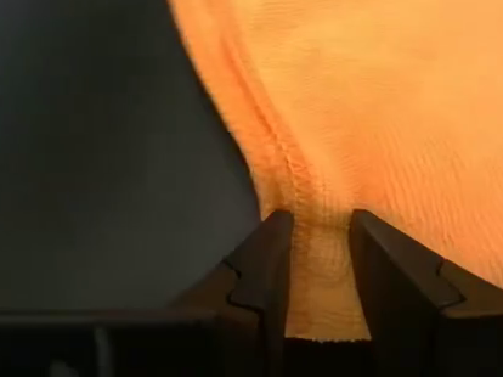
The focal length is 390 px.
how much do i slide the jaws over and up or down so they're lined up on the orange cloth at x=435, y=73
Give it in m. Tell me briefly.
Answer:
About 0.036 meters right and 0.039 meters up.
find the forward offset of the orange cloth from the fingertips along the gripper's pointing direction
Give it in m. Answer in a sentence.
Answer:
The orange cloth is 0.028 meters ahead.
